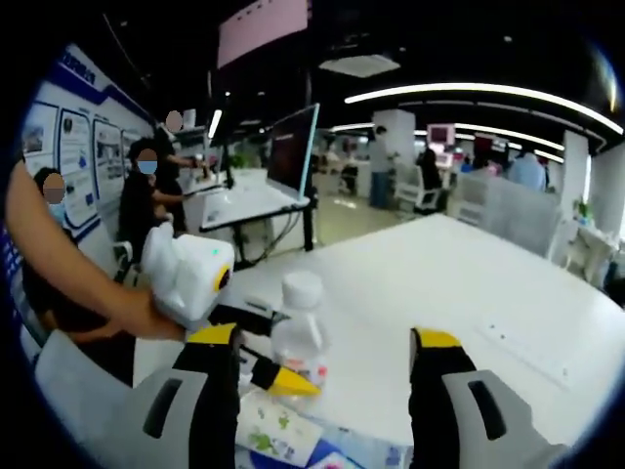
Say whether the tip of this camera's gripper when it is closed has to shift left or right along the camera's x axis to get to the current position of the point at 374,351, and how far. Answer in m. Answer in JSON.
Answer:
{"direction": "right", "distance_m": 0.069}

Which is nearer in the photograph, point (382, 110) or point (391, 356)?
point (391, 356)

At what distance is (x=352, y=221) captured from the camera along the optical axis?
3.040 metres

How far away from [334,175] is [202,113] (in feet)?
10.801

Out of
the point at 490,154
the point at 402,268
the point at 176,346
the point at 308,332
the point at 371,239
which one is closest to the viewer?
the point at 308,332

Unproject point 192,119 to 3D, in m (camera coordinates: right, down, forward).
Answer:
(-2.608, -2.391, 3.076)

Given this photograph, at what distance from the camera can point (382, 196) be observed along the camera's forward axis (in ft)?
11.063

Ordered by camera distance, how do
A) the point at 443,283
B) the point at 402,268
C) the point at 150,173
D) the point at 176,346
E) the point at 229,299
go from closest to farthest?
the point at 229,299 → the point at 176,346 → the point at 443,283 → the point at 402,268 → the point at 150,173

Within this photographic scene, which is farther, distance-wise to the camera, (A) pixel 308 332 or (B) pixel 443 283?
(B) pixel 443 283

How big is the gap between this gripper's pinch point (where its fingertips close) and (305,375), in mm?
84

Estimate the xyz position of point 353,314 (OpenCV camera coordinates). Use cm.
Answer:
(5.6, 13.8, 35.5)

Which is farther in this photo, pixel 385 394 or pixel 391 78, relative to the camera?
pixel 391 78

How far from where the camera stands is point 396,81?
3235mm

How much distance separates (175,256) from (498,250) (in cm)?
85.2

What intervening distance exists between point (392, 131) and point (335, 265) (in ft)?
16.839

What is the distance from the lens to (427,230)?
2.341 feet

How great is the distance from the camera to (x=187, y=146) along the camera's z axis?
3.490 metres

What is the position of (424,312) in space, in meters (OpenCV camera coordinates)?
(0.195, 0.141, 0.342)

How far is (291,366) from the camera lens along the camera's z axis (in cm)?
15.9

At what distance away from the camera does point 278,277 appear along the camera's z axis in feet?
1.517

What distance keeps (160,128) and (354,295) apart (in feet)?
6.887

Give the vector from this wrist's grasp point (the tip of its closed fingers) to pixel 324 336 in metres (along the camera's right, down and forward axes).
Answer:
(-0.009, 0.034, 0.045)

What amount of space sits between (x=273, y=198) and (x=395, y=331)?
1.421 ft

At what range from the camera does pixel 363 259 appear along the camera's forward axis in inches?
21.09

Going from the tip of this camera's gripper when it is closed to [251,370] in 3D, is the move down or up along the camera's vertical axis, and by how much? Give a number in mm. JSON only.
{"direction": "down", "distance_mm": 58}

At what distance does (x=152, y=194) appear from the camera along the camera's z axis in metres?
1.078

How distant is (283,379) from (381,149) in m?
3.598
